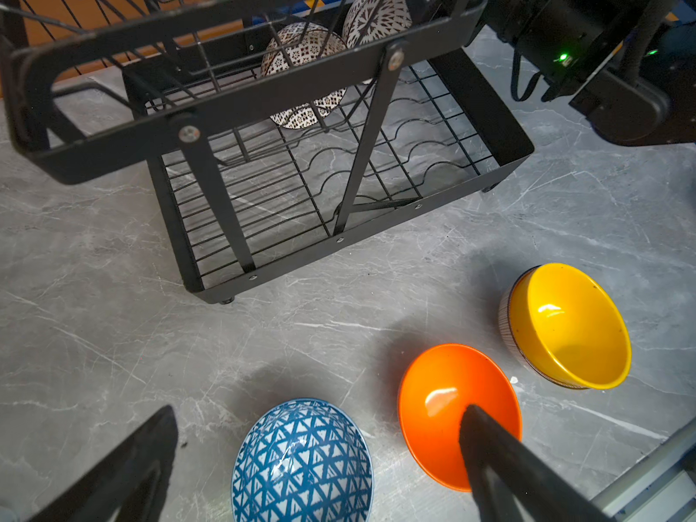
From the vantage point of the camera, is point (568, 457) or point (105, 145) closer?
point (105, 145)

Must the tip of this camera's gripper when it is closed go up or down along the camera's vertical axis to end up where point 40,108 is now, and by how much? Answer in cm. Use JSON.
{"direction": "up", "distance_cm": 9.2}

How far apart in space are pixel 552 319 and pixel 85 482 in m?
0.398

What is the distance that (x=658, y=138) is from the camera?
0.242m

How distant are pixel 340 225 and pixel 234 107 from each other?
177mm

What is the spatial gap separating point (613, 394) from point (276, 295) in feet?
1.297

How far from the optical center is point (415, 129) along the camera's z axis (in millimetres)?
421

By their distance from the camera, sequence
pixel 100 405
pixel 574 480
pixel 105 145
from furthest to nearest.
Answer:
pixel 574 480, pixel 100 405, pixel 105 145

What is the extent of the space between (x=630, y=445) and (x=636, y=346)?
0.346 feet

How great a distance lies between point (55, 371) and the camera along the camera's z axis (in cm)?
27.4

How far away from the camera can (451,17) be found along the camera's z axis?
0.438 feet

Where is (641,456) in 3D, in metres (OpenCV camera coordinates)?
(0.310, 0.194, 0.344)

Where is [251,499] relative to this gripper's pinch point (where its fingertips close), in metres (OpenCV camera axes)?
(-0.075, 0.143, 0.152)

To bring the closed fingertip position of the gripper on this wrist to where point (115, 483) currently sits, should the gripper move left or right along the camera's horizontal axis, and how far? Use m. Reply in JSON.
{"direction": "left", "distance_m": 0.042}

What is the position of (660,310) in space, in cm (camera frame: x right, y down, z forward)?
(38.5, 5.8, 40.1)

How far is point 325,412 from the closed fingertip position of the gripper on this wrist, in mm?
195

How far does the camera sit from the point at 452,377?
1.016 feet

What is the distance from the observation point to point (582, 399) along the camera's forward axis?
1.156 ft

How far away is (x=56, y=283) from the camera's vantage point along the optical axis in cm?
29.7

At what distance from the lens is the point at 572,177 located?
17.65 inches

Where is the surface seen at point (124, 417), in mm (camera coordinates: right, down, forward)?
(-223, 146, 274)

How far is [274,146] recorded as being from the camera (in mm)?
386

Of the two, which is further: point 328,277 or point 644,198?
point 644,198

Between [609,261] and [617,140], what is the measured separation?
22.3cm

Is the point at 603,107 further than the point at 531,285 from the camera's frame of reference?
No

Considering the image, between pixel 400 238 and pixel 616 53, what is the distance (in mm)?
230

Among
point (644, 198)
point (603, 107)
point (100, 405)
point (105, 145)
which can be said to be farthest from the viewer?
point (644, 198)
